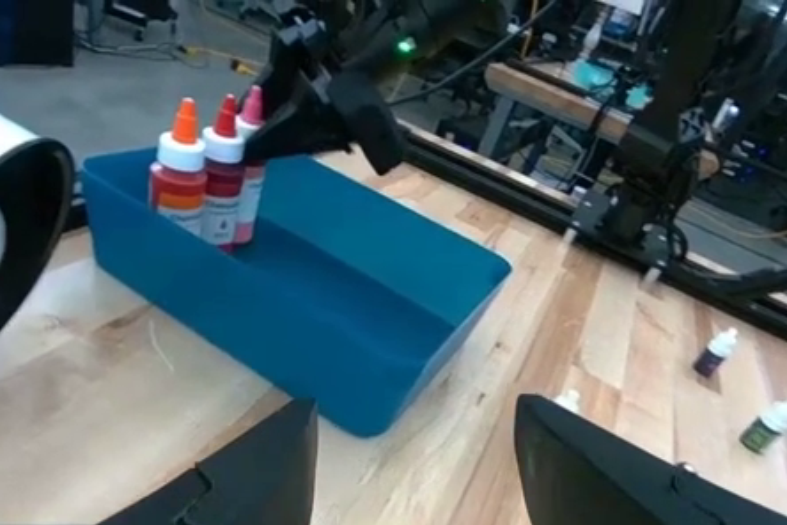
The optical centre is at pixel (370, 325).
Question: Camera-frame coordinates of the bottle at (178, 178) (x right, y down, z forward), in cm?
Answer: (-11.8, -9.0, 35.3)

